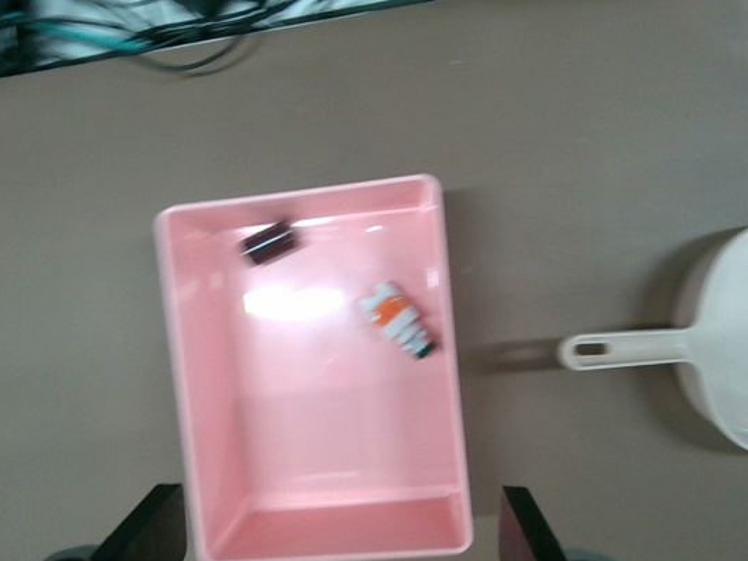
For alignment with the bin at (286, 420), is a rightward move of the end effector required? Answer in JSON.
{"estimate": false}

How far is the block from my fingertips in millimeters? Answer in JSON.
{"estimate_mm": 375}

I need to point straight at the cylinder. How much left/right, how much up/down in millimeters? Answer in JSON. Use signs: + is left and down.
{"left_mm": 98, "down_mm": -102}

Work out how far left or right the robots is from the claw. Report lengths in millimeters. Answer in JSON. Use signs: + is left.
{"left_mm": 44}

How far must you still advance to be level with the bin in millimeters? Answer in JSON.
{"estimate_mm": 395}

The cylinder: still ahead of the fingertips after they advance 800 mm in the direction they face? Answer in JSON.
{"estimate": false}

